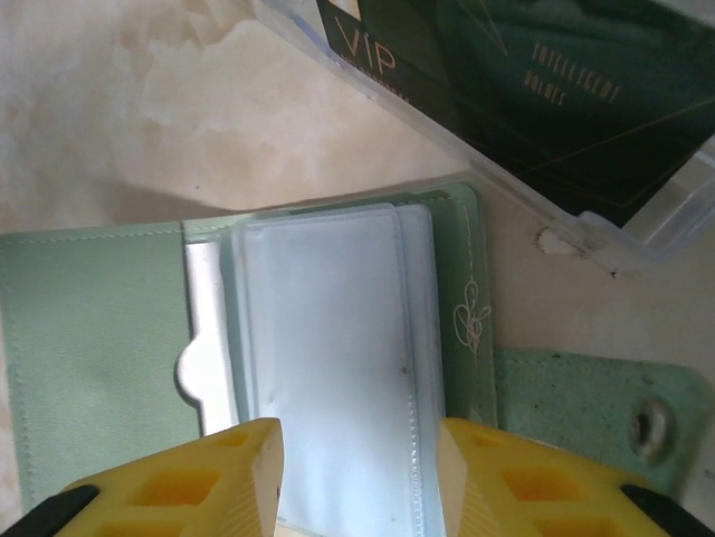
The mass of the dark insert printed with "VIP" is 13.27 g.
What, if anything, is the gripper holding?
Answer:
The gripper does not appear to be holding anything, as its jaws are apart.
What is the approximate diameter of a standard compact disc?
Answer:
About 12 centimetres.
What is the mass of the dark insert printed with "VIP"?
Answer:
The mass of the dark insert is 13.27 g.
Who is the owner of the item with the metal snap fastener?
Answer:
The photo cannot tell.
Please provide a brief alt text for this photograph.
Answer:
An open green card holder with clear plastic sleeves lies beside a transparent box on a pale mottled surface.
Could you tell me how far to the left or right the point at pixel x=537, y=88 is from the fingers?
Answer:
right by 1.1 inches
